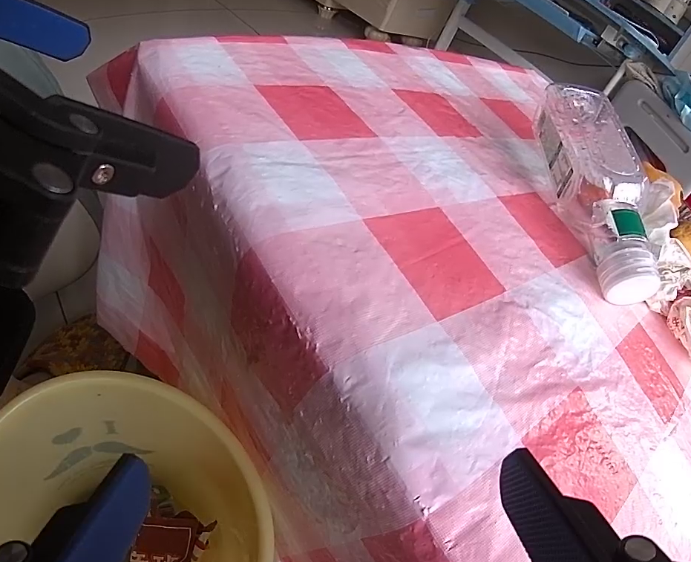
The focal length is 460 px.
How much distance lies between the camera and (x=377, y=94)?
0.957 ft

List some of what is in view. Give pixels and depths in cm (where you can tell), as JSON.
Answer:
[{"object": "red-and-white checked table", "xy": [400, 296], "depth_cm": 17.9}, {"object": "yellow basin", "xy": [29, 430], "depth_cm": 25.6}, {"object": "clear plastic bottle", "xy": [593, 169]}]

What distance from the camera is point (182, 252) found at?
0.780 feet

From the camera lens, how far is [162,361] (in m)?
0.37

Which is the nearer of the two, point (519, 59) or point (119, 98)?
point (119, 98)

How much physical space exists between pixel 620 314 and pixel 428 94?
208 mm

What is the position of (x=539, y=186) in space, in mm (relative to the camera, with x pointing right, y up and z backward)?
(138, 70, -302)

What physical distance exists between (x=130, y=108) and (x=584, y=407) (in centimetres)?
29.9

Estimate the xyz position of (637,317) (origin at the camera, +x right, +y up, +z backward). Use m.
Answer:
(0.190, -0.018, -0.254)

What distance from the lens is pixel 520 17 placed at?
1.34 meters

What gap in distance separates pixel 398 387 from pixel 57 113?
12.7 centimetres

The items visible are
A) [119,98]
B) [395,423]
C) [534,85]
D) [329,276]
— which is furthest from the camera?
[534,85]

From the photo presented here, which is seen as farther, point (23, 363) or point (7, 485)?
point (23, 363)

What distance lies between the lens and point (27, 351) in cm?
46.9

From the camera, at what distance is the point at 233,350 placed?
0.22 meters

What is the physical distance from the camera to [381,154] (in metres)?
0.24

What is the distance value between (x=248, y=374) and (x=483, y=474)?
0.381 feet

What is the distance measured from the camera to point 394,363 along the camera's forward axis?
0.16 meters
